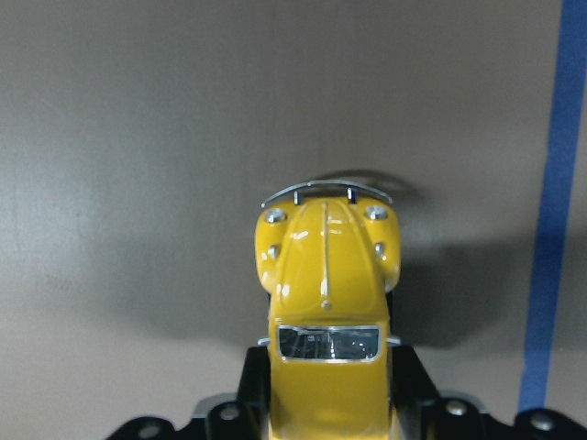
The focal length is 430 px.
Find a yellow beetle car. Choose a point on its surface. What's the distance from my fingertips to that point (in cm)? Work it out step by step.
Where the fingertips would meet: at (328, 374), depth: about 16.0 cm
Yellow beetle car: at (326, 238), depth: about 12.9 cm
Forward = object depth - fingertip depth = 12.9 - 16.0 = -3.1 cm
Right of the fingertips: about -0.3 cm
Down from the fingertips: about -5.2 cm
Distance = sqrt(forward^2 + right^2 + down^2) = sqrt((-3.1)^2 + (-0.3)^2 + (-5.2)^2) = 6.1 cm
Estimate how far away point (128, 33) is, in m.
0.15
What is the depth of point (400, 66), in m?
0.15
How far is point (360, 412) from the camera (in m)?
0.12
